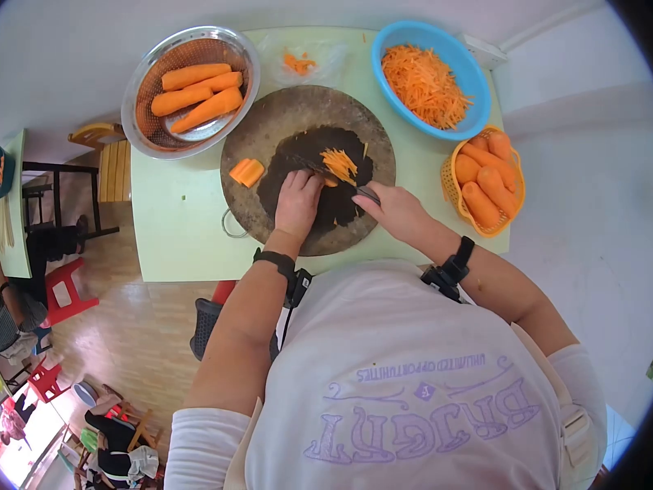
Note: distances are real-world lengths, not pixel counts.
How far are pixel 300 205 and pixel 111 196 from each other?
104.0cm

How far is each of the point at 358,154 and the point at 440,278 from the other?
10.84 inches

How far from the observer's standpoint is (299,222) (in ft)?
1.372

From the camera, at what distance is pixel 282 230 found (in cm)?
42.7

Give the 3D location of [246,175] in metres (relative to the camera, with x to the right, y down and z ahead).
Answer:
(-0.148, -0.129, 0.436)

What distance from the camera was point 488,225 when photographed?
0.496 m

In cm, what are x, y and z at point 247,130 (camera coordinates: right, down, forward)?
(-14.9, -22.0, 42.8)

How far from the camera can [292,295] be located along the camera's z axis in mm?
405

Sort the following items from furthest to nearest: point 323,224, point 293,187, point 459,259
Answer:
point 323,224, point 293,187, point 459,259

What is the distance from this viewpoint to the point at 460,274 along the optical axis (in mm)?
319

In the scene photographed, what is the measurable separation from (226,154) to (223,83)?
0.165 meters

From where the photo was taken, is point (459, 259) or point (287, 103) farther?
point (287, 103)

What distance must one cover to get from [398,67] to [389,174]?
9.45 inches

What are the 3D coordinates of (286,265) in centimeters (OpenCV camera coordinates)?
(-6.4, 3.2, 39.3)

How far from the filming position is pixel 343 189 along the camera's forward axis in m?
0.473

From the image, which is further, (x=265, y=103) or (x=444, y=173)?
(x=444, y=173)

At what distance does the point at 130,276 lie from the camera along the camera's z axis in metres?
1.141

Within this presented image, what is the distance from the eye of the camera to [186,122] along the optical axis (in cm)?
41.6

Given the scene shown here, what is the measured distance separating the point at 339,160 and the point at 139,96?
0.456 meters

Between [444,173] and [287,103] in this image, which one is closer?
[287,103]

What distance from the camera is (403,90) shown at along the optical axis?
0.413 m

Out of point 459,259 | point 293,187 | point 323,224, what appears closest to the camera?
point 459,259

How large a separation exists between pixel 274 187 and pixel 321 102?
0.642 feet
